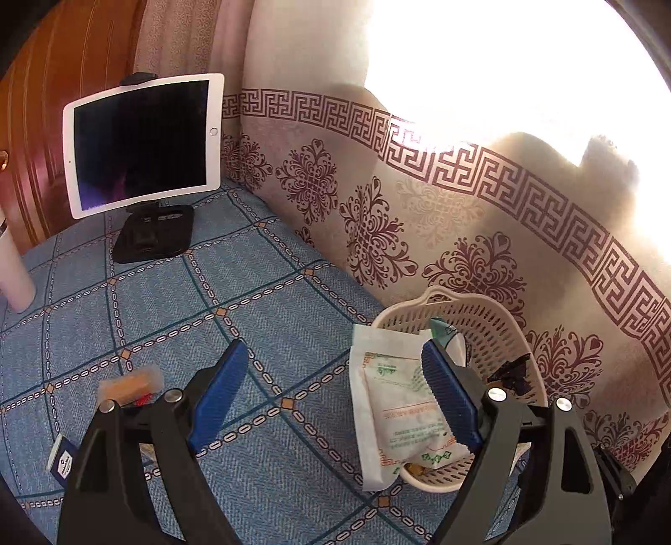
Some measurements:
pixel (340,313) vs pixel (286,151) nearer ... Pixel (340,313)
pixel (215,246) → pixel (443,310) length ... 31.5 centimetres
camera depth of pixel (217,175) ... 30.9 centimetres
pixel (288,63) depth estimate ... 27.6 centimetres
